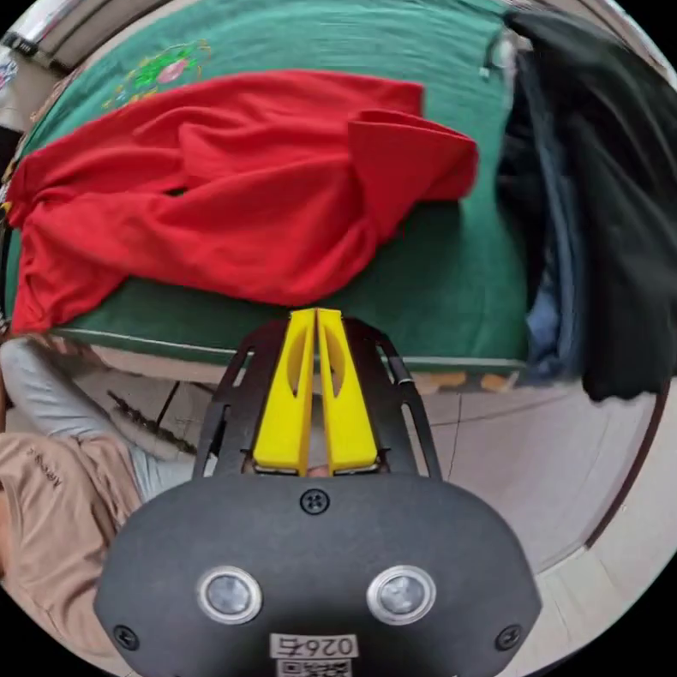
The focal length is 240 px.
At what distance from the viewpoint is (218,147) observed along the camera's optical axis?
208 millimetres

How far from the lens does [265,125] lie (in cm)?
19.8

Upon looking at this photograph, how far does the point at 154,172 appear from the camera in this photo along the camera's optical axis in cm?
22.1

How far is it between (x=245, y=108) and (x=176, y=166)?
11.7cm

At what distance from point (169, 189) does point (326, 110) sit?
21.7 cm

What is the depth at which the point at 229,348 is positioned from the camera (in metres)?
0.197

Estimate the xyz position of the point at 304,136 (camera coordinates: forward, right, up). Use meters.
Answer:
(0.204, -0.034, 0.218)

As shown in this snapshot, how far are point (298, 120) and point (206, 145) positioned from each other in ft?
0.382

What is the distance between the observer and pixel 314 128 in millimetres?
200

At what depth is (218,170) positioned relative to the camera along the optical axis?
0.689 ft

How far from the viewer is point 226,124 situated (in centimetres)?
20.3

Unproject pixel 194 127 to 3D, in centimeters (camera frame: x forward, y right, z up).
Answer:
(19.8, -18.0, 26.7)

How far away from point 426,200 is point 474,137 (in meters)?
0.135

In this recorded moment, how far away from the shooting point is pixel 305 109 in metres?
0.201

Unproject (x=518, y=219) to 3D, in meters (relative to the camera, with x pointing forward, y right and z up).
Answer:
(0.214, 0.209, 0.130)

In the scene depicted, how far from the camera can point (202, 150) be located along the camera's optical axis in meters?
0.204
